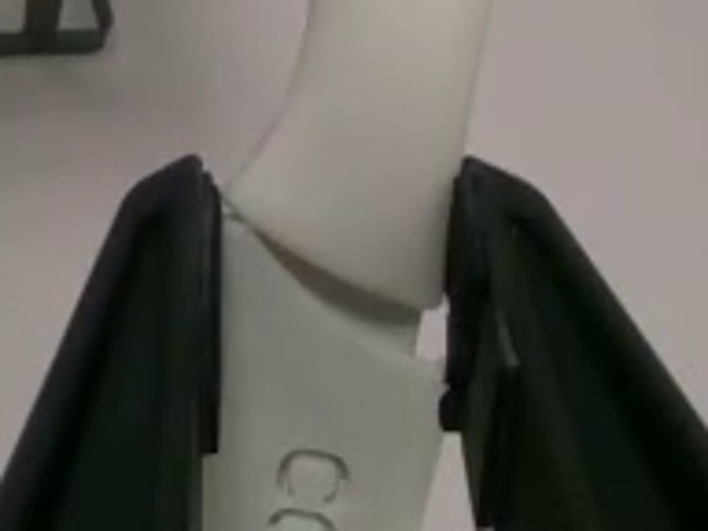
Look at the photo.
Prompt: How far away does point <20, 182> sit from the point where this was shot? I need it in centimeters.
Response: Around 31.1 cm.

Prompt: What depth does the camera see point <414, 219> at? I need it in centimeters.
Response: Around 11.3 cm.

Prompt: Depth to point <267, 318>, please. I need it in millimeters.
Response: Around 115 mm.

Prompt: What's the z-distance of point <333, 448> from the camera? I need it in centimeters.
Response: Around 12.0 cm.

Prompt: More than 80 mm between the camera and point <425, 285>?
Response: Yes.

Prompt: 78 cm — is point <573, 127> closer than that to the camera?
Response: Yes.

